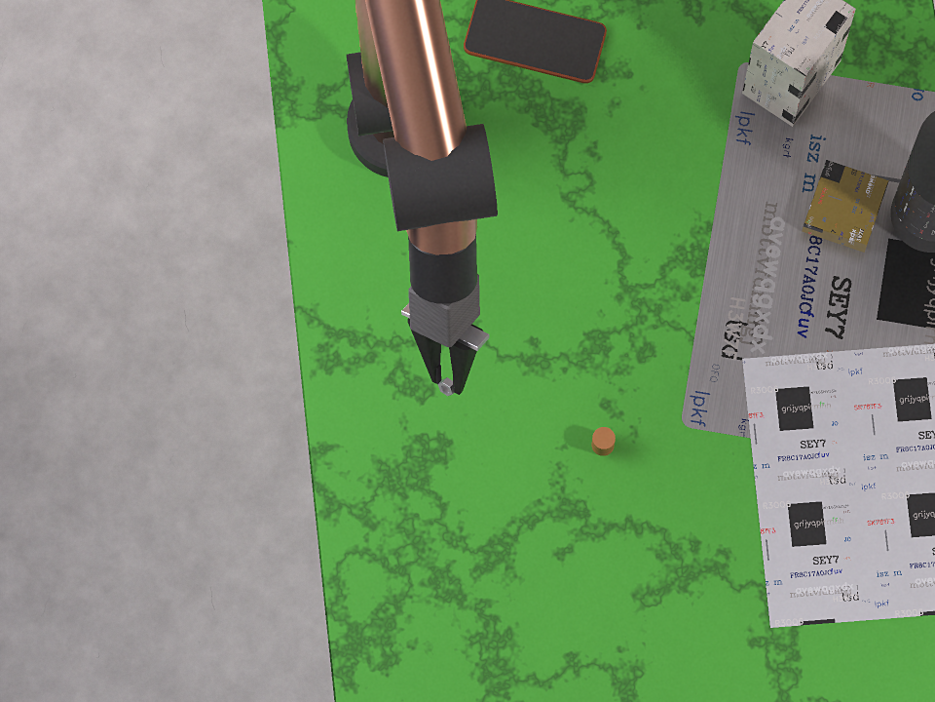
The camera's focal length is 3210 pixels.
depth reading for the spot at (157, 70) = 4.48 metres
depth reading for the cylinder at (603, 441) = 3.43 metres
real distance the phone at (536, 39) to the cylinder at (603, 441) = 0.47 metres
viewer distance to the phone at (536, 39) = 3.58 metres
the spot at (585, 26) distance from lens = 3.58 metres
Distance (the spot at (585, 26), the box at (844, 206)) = 0.36 metres
